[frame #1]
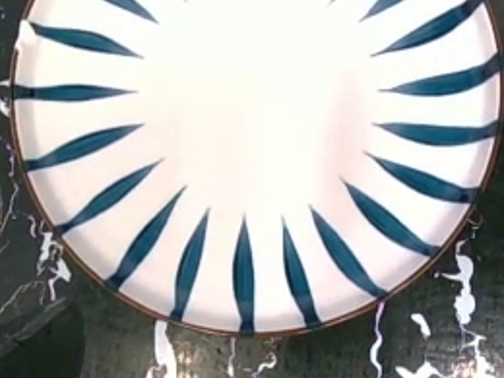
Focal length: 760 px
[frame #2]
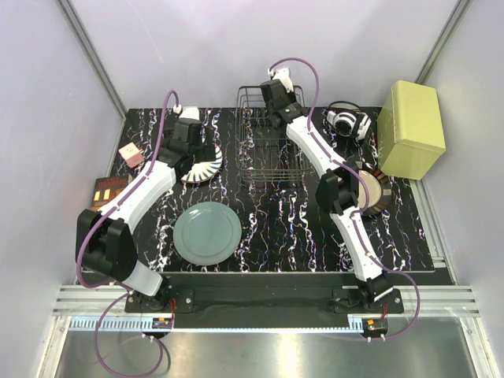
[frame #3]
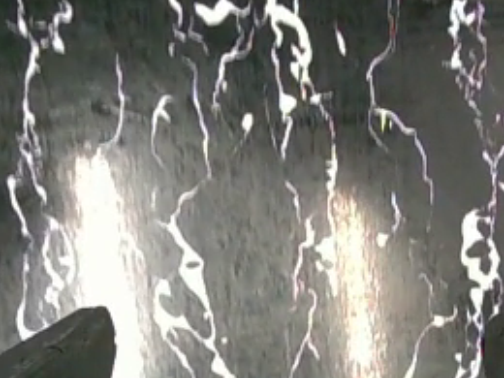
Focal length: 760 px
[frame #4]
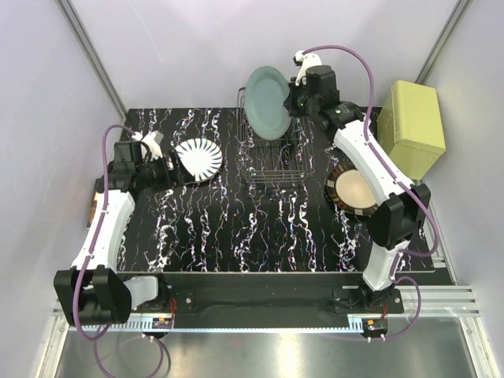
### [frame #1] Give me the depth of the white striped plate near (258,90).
about 325 mm

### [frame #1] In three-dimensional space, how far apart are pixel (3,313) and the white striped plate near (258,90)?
about 146 mm

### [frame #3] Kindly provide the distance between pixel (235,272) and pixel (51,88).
about 109 mm

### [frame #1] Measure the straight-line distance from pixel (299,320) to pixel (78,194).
about 106 mm

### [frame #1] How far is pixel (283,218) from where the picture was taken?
about 315 mm

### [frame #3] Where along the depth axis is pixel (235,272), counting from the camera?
about 335 mm

